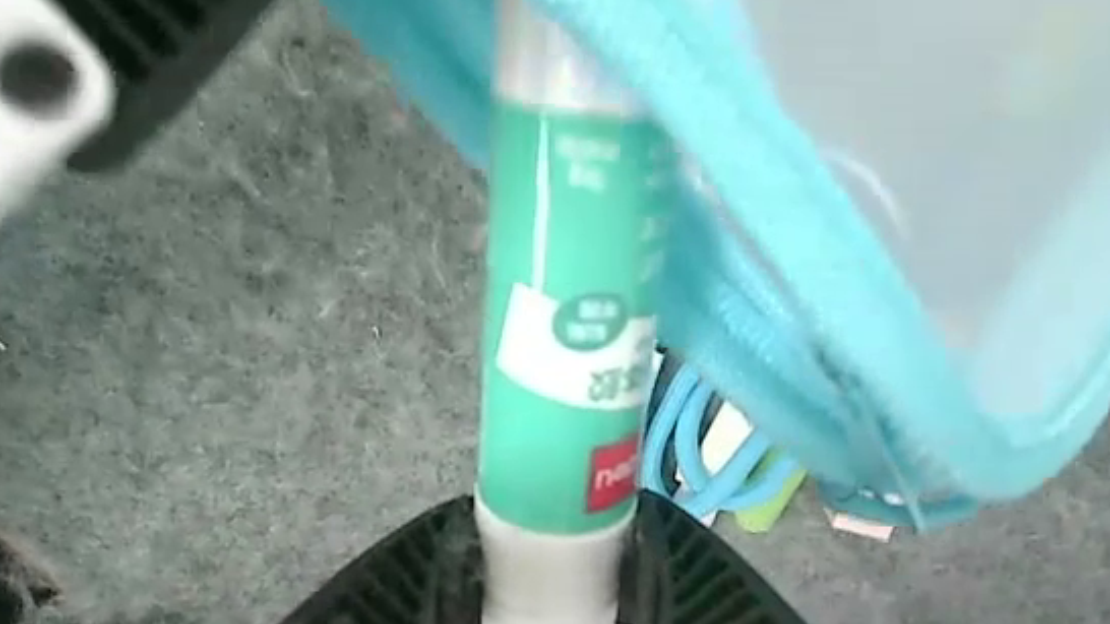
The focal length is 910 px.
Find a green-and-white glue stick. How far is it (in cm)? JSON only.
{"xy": [580, 171], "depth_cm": 9.9}
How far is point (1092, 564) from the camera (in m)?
0.252
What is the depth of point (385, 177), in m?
0.210
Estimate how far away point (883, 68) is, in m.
0.202
